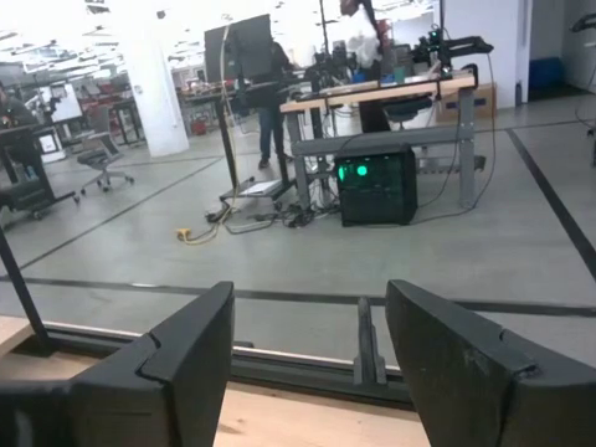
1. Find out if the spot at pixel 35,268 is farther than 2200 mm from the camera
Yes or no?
yes
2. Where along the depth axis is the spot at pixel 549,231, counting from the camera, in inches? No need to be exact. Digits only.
91
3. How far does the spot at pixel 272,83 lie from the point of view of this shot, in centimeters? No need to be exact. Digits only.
295
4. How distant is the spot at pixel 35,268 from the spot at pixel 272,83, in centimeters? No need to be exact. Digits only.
222
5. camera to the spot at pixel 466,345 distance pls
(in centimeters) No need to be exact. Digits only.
7
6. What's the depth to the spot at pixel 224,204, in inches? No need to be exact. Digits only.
139
